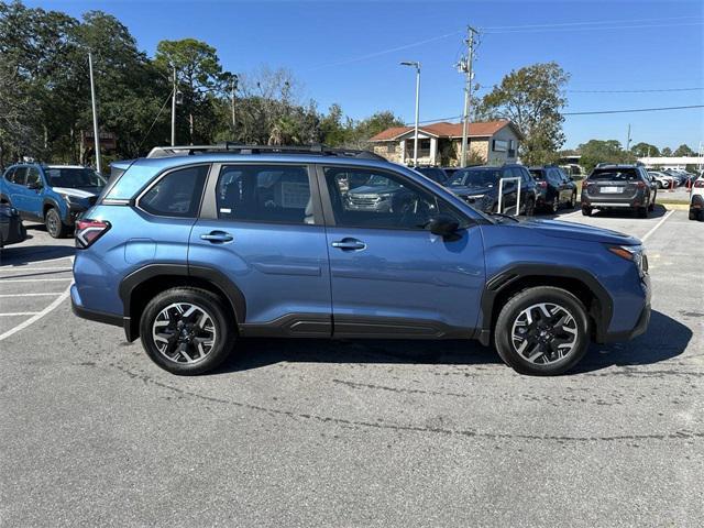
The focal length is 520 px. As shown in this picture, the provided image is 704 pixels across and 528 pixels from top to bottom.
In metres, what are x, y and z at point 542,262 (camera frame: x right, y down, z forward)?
(1.45, -0.01, 3.92)

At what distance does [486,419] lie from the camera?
3498mm

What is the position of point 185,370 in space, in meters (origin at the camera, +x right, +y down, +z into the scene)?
(-1.34, 0.85, 4.15)

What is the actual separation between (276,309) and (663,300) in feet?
16.9

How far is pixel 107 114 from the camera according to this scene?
39.5m

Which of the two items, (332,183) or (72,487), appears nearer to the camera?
(72,487)

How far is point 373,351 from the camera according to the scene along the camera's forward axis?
474 cm

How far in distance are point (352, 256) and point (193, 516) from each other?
2.02m

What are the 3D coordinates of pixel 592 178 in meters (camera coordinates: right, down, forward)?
(7.98, -2.83, 17.19)

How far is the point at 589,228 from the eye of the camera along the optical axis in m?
4.45

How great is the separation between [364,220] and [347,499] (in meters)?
2.05

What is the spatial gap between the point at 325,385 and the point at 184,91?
5186 cm

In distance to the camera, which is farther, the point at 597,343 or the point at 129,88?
the point at 129,88

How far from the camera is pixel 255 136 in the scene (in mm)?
45625

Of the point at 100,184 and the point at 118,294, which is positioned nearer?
the point at 118,294

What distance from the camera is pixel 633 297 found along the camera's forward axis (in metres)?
4.02

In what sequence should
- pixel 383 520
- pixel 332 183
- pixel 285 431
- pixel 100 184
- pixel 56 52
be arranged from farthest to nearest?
pixel 56 52 > pixel 100 184 > pixel 332 183 > pixel 285 431 > pixel 383 520

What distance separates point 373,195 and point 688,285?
577 centimetres

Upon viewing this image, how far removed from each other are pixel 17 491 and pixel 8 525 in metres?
0.28

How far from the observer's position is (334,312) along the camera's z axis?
157 inches

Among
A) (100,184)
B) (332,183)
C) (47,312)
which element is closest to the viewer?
(332,183)

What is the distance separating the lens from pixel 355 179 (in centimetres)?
411

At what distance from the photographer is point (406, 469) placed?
2.95 m
